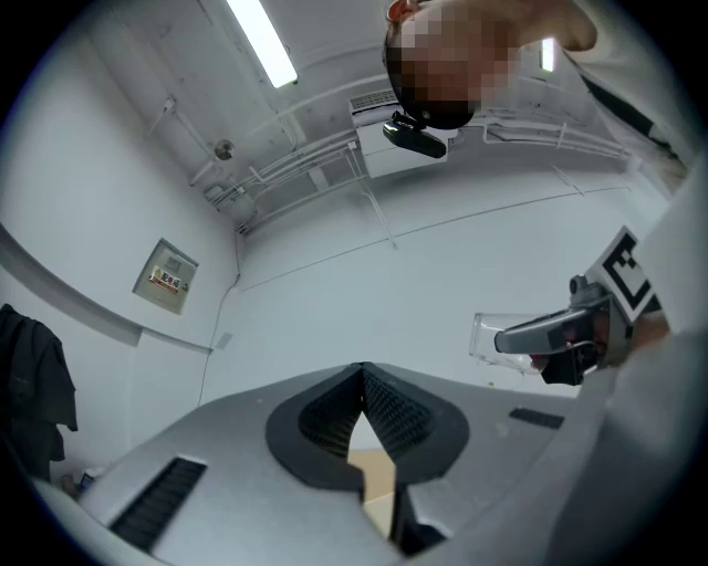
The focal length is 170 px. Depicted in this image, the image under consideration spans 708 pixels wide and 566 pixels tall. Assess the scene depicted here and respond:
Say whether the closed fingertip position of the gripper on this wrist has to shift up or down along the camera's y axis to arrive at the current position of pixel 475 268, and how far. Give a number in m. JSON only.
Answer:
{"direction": "up", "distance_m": 0.147}

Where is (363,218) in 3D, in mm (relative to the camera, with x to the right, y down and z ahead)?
(75, -633, 1604)

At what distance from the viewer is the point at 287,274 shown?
1.551 m

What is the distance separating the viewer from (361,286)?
4.043ft

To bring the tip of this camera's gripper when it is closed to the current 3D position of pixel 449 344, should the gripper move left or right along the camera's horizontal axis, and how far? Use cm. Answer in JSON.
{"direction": "right", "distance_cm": 52.6}

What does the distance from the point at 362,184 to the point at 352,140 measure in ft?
1.608

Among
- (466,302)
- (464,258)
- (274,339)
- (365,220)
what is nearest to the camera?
(466,302)

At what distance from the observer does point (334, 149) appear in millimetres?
1521

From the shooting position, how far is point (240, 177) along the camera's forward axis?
64.28 inches

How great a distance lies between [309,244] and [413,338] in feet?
4.294

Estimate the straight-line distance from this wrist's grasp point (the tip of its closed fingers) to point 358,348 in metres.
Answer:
0.970

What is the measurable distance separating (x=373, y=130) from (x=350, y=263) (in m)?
1.241

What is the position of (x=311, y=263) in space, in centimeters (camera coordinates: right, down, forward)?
(-41.1, -16.7, 151.1)

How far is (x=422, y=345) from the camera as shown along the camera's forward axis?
2.938 feet

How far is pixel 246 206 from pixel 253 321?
1.468 m

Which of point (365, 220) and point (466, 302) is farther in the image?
point (365, 220)

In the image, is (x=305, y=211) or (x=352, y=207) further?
(x=305, y=211)

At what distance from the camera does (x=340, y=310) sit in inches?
46.85

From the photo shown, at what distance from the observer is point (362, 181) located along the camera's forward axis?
179.4 centimetres

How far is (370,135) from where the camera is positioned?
123.0 cm

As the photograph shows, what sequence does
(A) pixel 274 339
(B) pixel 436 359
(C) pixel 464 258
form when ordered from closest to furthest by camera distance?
(B) pixel 436 359, (C) pixel 464 258, (A) pixel 274 339

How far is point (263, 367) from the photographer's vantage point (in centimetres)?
112.6

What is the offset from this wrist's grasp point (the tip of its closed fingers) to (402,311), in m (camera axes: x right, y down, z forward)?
(0.289, 0.138, 0.933)

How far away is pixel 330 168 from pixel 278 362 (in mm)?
2106

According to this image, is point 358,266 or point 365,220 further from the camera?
point 365,220

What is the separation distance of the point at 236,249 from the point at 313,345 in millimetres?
1744

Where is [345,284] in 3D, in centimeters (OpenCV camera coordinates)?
(-7.9, 2.4, 128.4)
